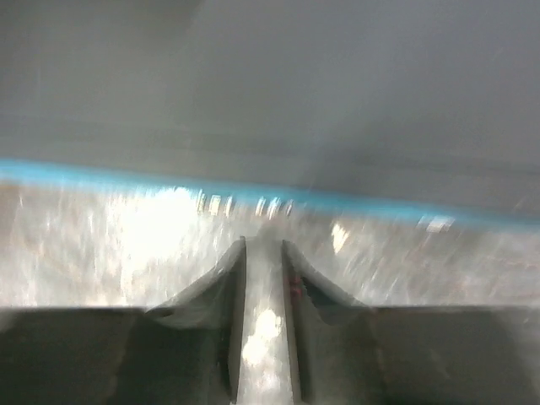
**Question:** Give the depth of the point at x=269, y=240 relative to the camera. Report lengths in centimetres. Digits only.
**Answer:** 16.8

**Question:** Compare the depth of the point at x=291, y=165 and the point at x=279, y=319. Which is farther?
**Answer:** point at x=291, y=165

**Question:** Depth of the teal strip located at x=127, y=176 from the viewer, in centimetres? Digits only.
**Answer:** 12.5

**Question:** Between the teal strip located at x=127, y=176 and the point at x=269, y=240, how far is it, in centimetres? Digits only.
**Answer:** 7.5

**Question:** How far from the point at x=472, y=159 is the point at x=287, y=95, in centimetres? Digits only.
**Answer:** 6.8

**Question:** So how far is the point at x=279, y=319 from the point at x=291, y=165, in centimetres? Digits only.
**Answer:** 6.5

**Question:** What's the z-distance of the point at x=287, y=95 from the camera, in centimetres? Digits only.
**Answer:** 11.6

**Question:** The point at x=461, y=20 is how far from the point at x=483, y=191, in centimetres? Digits only.
**Answer:** 5.8

